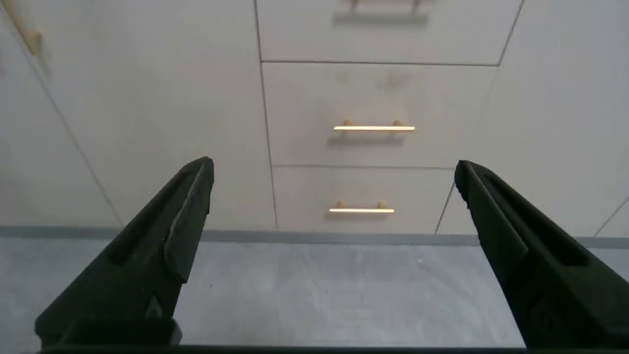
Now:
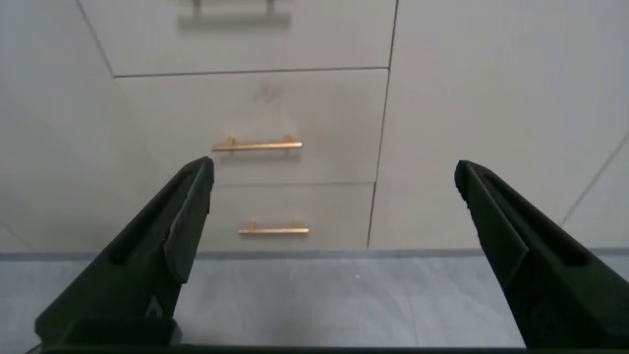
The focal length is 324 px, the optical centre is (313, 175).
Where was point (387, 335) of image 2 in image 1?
[457, 312]
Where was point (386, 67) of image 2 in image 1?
[496, 65]
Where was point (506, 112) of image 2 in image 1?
[584, 107]
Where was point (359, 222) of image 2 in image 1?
[434, 207]
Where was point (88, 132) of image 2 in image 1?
[222, 112]
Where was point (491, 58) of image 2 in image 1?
[582, 59]
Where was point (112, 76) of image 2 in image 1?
[259, 60]
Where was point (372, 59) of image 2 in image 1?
[486, 57]
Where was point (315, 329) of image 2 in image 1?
[390, 306]
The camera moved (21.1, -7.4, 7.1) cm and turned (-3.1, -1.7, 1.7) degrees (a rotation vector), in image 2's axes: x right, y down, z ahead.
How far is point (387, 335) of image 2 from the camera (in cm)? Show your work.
Match in image 1: (457, 312)
Lens distortion: small
Corrected for the turn = (457, 312) rotated by (3.1, 1.7, -1.7) degrees = (469, 289)
Parallax in x = 469 − 387 = 82 px
Pixels from centre = 469 − 313 = 156 px
Depth = (focal length × move right − pixels from centre × move ahead) / parallax = (324 × 21.1 − 156 × 7.1) / 82 = (6836.4 − 1107.6) / 82 = 5728.8 / 82 = 69.9 cm
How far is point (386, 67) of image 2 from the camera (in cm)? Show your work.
Match in image 1: (496, 65)
Lens distortion: small
Corrected for the turn = (496, 65) rotated by (3.1, 1.7, -1.7) degrees = (509, 37)
Parallax in x = 509 − 386 = 123 px
Pixels from centre = 509 − 313 = 196 px
Depth = (focal length × move right − pixels from centre × move ahead) / parallax = (324 × 21.1 − 196 × 7.1) / 123 = (6836.4 − 1391.6) / 123 = 5444.8 / 123 = 44.3 cm
